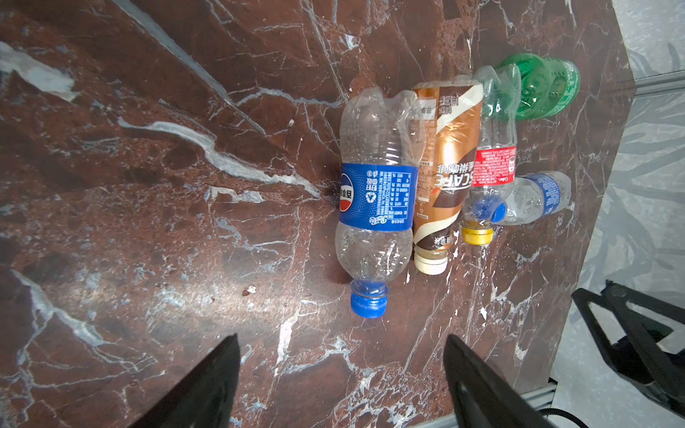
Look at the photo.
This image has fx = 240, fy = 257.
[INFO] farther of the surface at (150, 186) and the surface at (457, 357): surface at (150, 186)
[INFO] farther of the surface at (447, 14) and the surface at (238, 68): surface at (447, 14)
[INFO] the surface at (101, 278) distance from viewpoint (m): 0.137
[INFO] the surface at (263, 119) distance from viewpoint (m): 0.167
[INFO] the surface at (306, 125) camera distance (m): 0.183
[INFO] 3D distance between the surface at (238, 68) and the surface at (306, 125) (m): 0.055
